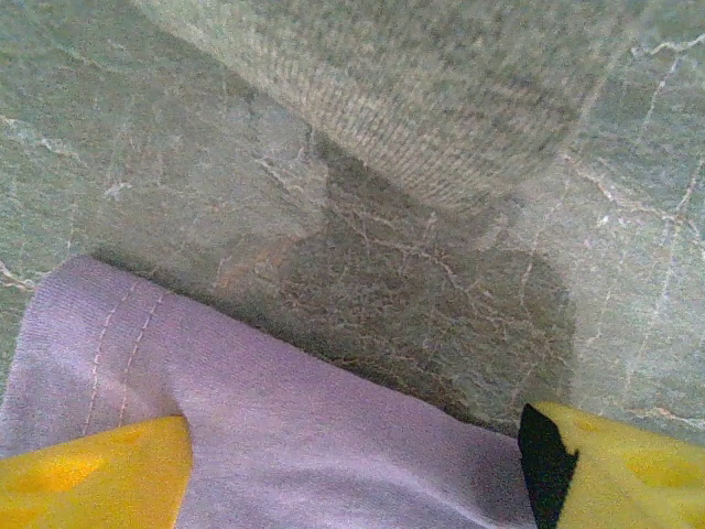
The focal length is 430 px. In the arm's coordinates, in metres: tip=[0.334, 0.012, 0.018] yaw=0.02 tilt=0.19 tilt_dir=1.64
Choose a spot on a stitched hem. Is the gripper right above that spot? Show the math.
Stitched hem: pixel (110, 331)
Where the gripper would land: (352, 425)
Error right in the image ≈ -0.048 m
Error up in the image ≈ 0.025 m
Image right, in the arm's axes = (cos(yaw), sin(yaw)) = (cos(0.02), sin(0.02)) = (1.000, 0.020)
Image up, in the arm's axes = (-sin(yaw), cos(yaw)) = (-0.020, 1.000)
Move = error right × image right + error up × image up = -0.048 × (1.000, 0.020) + 0.025 × (-0.020, 1.000) = (-0.049, 0.024) m
Goal = tip + move = (0.334, 0.012) + (-0.049, 0.024) = (0.285, 0.036) m
Length of the move = √((-0.049)² + 0.024²) = 0.055 m
Lined up (within 0.02 m)? 0.055 ≥ 0.02, so no
